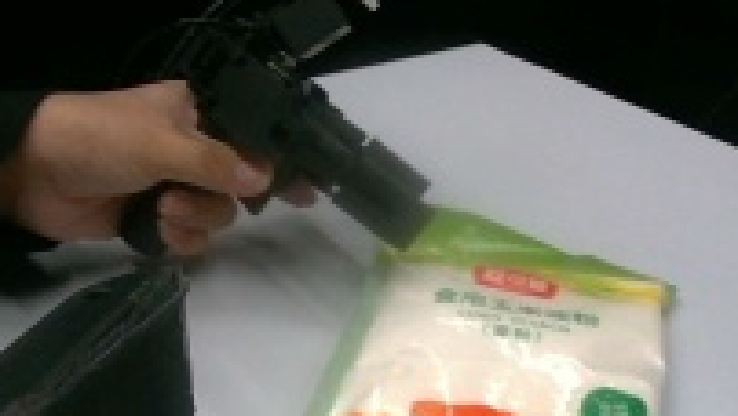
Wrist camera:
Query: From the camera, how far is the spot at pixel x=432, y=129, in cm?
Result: 59 cm
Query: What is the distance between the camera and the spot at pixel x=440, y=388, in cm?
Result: 30 cm
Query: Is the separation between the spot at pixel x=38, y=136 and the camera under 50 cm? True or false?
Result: True
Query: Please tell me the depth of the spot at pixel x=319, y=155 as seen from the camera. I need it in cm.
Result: 33 cm
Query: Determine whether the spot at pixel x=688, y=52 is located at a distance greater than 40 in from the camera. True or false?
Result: True
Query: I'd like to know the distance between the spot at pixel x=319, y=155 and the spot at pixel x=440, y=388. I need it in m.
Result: 0.11 m
